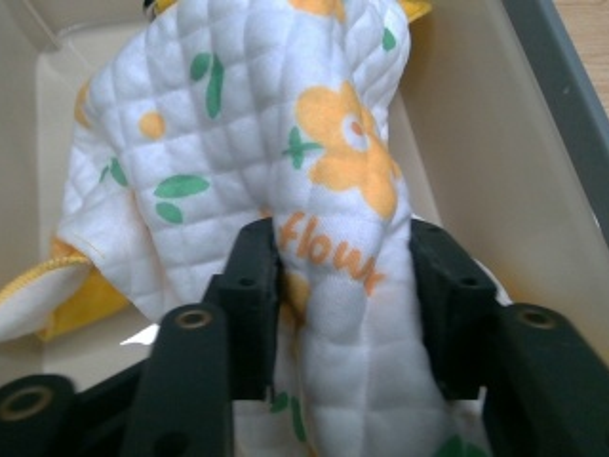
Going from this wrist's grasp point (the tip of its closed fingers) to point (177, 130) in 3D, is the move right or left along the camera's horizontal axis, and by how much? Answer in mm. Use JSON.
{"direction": "left", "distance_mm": 40}

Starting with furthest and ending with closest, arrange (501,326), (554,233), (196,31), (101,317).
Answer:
(101,317) → (554,233) → (196,31) → (501,326)

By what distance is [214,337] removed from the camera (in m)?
0.06

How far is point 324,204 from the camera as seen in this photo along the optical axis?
0.07 m

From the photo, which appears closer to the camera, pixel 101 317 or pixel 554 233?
pixel 554 233

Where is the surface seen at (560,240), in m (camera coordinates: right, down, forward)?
(0.075, 0.004, 0.123)

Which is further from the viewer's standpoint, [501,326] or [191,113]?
[191,113]

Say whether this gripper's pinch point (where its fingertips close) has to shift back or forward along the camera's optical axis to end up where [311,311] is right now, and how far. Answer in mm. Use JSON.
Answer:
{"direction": "back", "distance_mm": 35}

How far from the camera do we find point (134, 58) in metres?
0.10

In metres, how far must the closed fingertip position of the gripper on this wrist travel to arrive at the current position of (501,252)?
0.07

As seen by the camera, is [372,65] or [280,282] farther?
[372,65]

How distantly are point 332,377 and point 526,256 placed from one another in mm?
94

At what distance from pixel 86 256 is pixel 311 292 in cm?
7.5

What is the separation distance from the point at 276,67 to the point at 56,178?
0.15 meters

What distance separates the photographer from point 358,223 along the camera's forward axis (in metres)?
0.07

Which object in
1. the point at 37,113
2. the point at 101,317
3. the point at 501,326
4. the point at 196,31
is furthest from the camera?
the point at 37,113

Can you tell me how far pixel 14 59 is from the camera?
17.7 cm

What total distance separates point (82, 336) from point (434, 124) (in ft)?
0.56

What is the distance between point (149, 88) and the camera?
0.10m

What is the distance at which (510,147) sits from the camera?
13.6 cm

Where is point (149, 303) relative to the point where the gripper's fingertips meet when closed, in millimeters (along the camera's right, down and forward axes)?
(-55, 17, 12)

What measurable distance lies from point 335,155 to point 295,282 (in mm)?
25

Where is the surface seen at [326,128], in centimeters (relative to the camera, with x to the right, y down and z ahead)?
(0.4, -1.8, 7.6)

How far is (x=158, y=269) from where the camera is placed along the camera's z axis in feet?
0.41

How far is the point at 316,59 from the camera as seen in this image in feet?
0.26

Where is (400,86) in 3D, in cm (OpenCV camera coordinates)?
(4.7, -6.9, 20.1)
